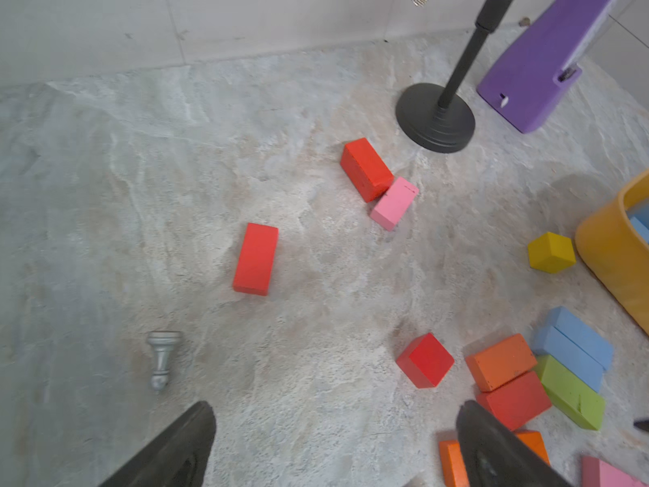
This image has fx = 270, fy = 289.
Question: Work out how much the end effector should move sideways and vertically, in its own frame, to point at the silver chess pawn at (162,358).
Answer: left 12.7 centimeters / down 6.4 centimeters

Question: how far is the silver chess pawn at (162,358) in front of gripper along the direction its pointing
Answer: 8.2 centimeters

